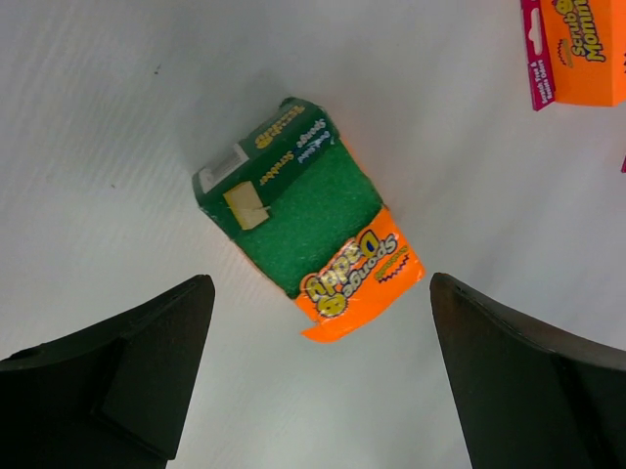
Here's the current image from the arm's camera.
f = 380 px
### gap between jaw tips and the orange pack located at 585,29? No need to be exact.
about 21 cm

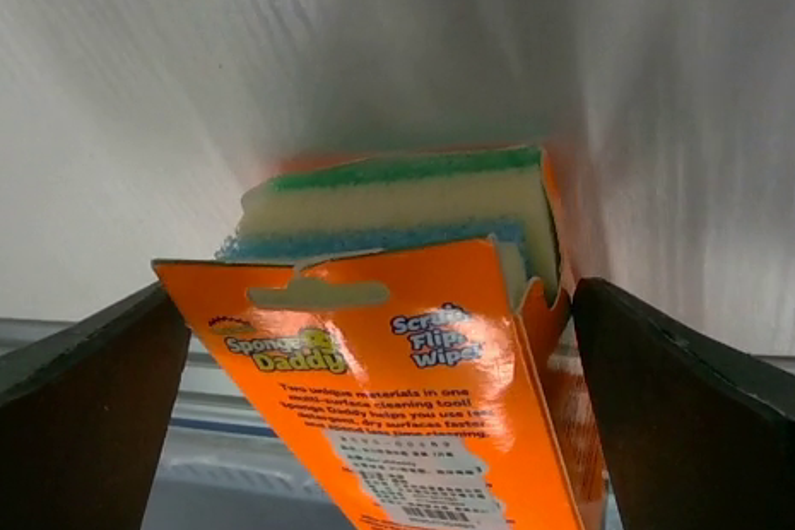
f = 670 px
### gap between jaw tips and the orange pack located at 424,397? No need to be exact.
about 3 cm

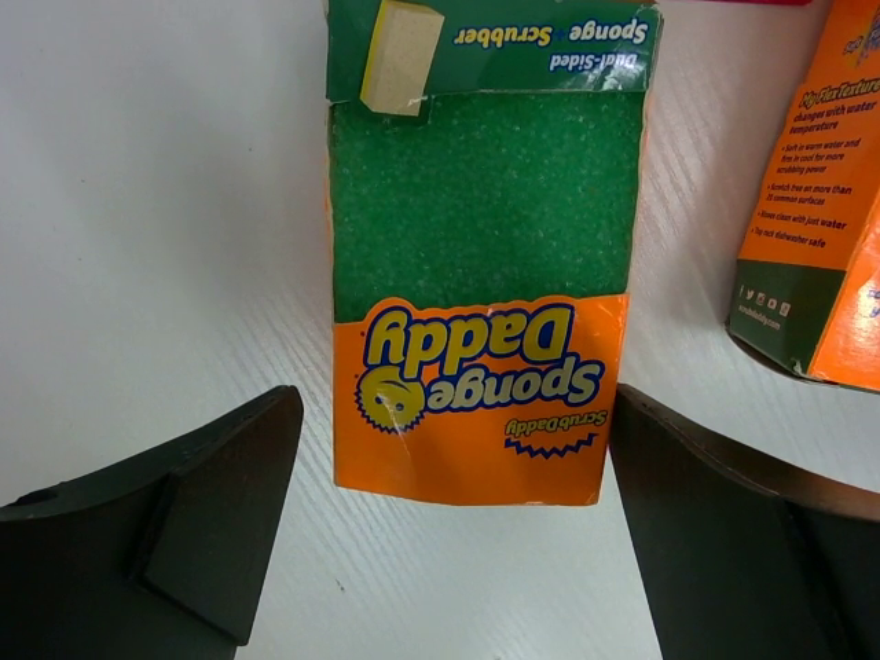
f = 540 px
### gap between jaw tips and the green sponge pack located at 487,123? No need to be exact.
about 7 cm

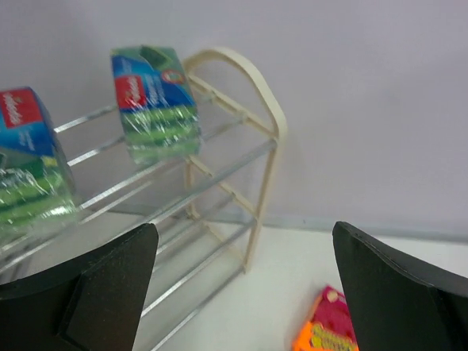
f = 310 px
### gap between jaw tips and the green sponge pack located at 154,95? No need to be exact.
about 20 cm

